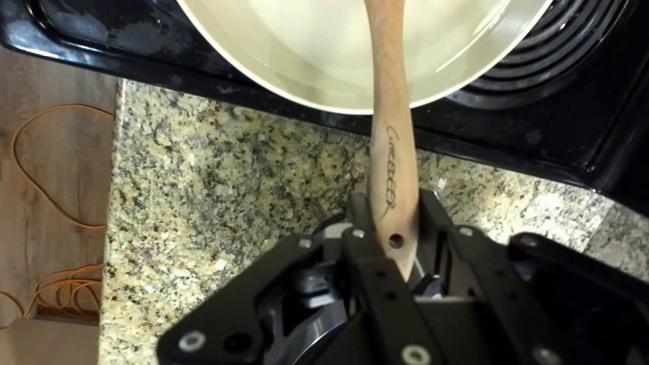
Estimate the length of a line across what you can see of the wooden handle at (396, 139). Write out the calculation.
True span ≈ 1.9 cm
Edge pixels: (371, 140), (414, 139)
Span in the image = √((414 - 371)² + (140 - 139)²) = 43 px
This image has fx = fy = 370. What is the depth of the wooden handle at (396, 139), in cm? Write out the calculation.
Depth = focal length × true span / span in the image = 370 × 1.9 / 43 = 16.3 cm
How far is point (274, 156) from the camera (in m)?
0.41
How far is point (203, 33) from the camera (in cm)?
24.1
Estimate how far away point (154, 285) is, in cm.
45.9
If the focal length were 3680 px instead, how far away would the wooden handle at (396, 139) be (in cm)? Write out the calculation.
Depth = focal length × true span / span in the image = 3680 × 1.9 / 43 = 162.6 cm
